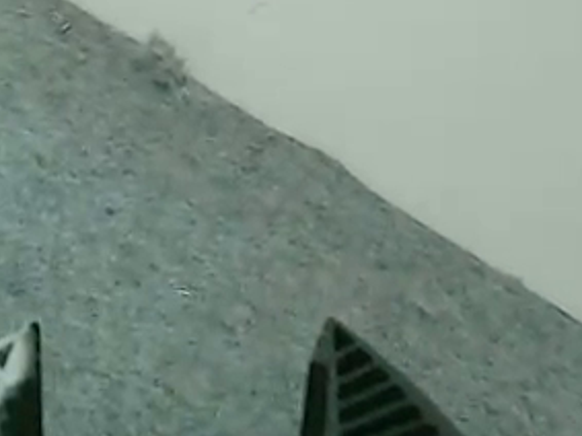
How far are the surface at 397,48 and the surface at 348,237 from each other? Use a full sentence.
The 3D distance between the surface at 397,48 and the surface at 348,237 comes to 95 mm.
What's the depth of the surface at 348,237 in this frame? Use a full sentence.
Measured from the camera, the surface at 348,237 is 455 mm away.
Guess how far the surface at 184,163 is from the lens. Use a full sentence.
The range from the camera to the surface at 184,163 is 442 mm.
